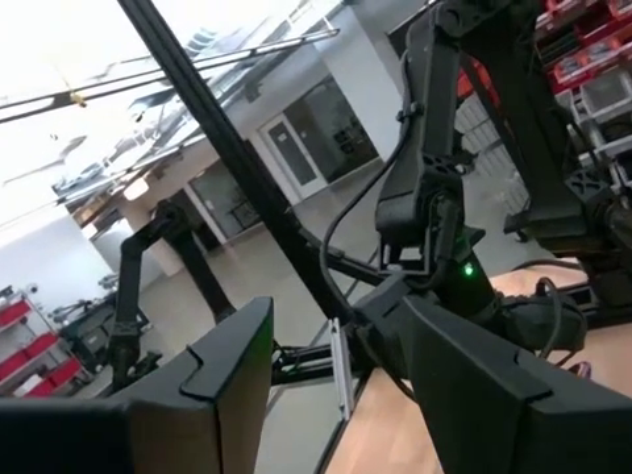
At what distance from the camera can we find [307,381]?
0.795 meters

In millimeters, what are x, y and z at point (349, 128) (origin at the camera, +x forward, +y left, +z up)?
(5412, -412, 1371)

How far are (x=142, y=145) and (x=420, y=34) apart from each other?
16.185 ft

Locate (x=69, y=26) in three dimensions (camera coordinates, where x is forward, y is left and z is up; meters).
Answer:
(3.040, 1.833, 1.557)

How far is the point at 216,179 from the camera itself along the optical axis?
5295mm

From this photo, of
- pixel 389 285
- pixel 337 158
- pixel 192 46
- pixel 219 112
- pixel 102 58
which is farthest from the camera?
pixel 337 158

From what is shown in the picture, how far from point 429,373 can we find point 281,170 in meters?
5.545

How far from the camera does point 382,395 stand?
2.074ft

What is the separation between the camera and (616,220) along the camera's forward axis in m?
0.453

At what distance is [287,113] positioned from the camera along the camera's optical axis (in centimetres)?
538.9

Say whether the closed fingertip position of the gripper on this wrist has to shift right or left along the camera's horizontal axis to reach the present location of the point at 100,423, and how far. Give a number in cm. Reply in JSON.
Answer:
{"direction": "left", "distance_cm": 2.3}

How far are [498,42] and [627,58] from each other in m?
1.736

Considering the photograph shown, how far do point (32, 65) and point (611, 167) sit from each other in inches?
143.20

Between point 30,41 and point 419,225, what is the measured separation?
355.6 centimetres

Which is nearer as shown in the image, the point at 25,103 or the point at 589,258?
the point at 589,258

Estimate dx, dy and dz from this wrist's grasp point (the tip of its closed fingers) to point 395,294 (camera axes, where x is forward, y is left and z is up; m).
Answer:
(0.267, -0.064, -0.031)

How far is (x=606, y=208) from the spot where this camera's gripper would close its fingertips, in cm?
45.6

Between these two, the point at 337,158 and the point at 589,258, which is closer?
the point at 589,258

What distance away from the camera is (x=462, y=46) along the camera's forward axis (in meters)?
0.466

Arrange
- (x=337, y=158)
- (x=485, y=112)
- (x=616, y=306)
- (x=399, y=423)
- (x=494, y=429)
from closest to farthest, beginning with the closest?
1. (x=494, y=429)
2. (x=616, y=306)
3. (x=399, y=423)
4. (x=485, y=112)
5. (x=337, y=158)

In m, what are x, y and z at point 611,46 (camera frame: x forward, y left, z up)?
(1.751, -1.176, 0.760)

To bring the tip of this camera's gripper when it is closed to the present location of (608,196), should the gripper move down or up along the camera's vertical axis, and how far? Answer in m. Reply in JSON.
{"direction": "up", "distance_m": 0.061}

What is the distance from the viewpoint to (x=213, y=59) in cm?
417.4

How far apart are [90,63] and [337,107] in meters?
2.928

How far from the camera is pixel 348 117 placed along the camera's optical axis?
5.383 m

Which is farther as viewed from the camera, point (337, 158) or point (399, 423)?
point (337, 158)

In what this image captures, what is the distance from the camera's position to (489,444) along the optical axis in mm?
68
